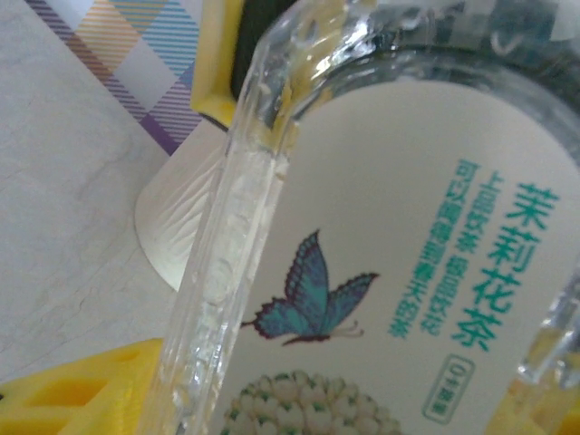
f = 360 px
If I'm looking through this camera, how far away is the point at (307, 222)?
approximately 0.054 m
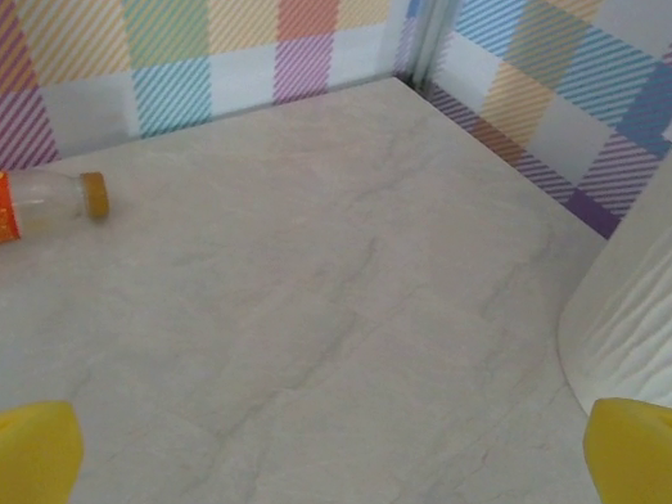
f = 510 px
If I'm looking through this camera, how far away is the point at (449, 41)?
approximately 0.724 m
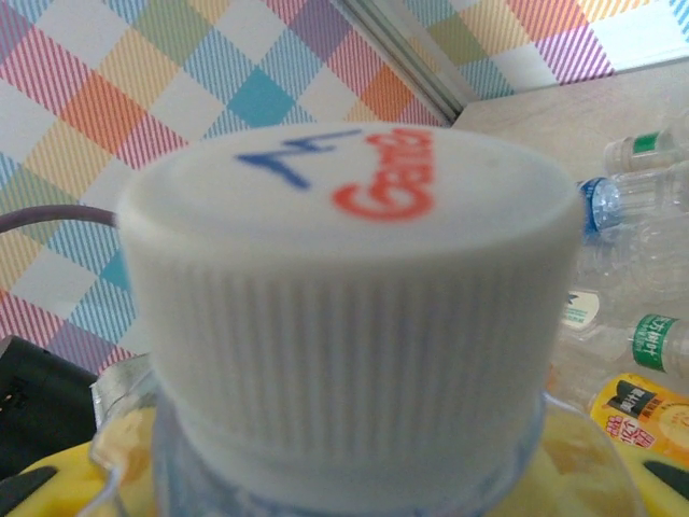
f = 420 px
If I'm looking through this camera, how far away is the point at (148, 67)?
approximately 0.643 m
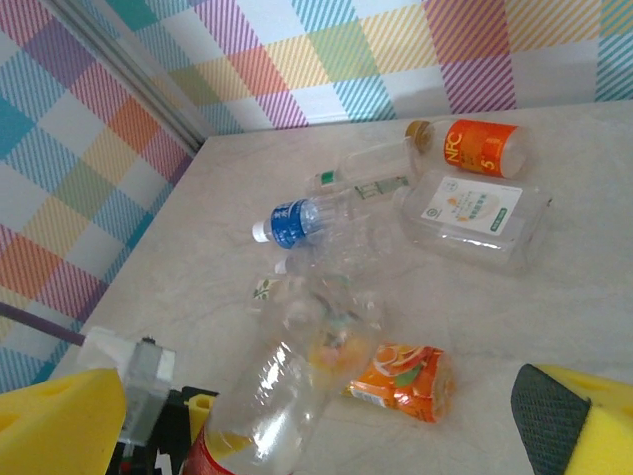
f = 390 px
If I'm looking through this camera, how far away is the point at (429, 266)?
approximately 0.455 m
